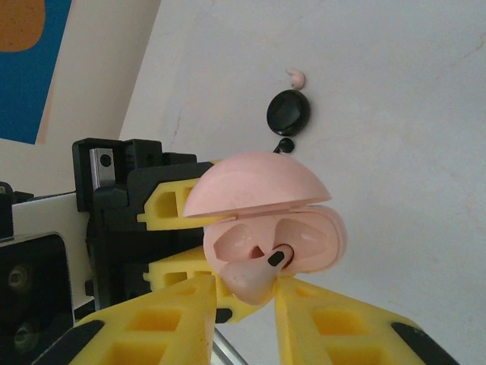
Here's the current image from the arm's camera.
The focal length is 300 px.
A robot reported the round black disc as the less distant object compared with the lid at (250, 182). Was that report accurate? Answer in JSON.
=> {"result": "no"}
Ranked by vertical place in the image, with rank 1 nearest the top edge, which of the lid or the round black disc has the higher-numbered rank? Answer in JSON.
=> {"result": "the lid"}
